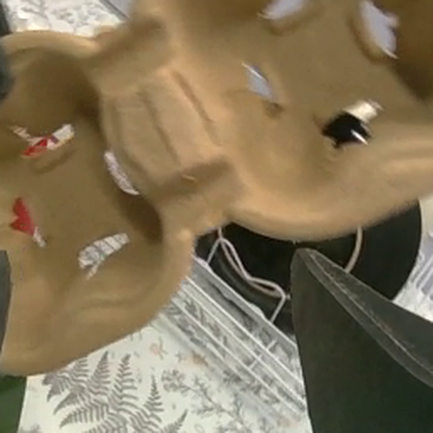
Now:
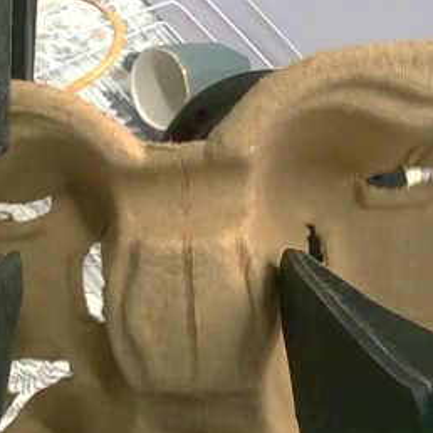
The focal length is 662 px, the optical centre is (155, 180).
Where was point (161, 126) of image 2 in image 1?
hidden
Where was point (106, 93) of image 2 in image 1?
hidden
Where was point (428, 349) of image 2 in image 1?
on the gripper
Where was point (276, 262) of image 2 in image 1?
moved
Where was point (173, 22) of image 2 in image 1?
hidden
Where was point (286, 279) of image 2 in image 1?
on the gripper
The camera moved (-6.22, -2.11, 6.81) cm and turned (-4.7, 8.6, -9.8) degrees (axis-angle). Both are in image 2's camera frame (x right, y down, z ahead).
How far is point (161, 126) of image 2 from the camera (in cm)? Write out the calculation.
Match in image 1: hidden, so can't triangulate
Depth ~ 66.3 cm
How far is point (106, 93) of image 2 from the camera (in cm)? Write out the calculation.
Match in image 1: hidden, so can't triangulate
Depth ~ 70.6 cm
